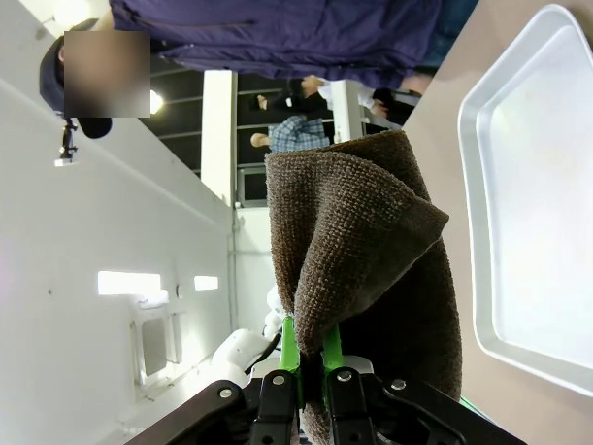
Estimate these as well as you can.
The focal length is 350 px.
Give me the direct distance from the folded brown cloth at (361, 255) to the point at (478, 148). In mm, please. 446 millimetres
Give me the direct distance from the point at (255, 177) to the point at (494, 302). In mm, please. 5801 millimetres
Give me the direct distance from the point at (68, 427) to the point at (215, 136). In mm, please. 5007 millimetres
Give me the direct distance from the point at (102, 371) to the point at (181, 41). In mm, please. 2348 millimetres
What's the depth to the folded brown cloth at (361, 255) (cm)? 11.3 centimetres
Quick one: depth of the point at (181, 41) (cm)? 63.8 centimetres
